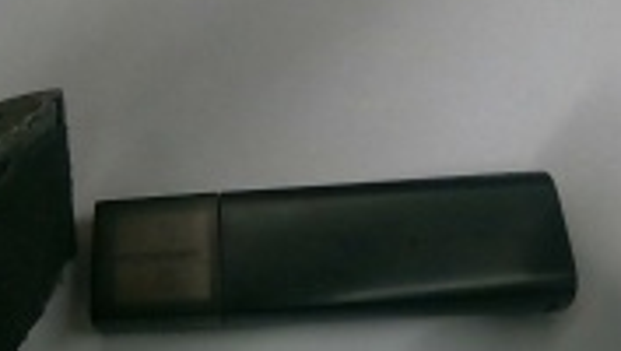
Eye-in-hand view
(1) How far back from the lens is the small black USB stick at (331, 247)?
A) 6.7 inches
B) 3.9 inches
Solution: B
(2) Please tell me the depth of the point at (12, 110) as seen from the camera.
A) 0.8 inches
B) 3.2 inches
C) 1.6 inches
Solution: B
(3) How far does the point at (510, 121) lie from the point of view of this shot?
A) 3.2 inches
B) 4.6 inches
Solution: B
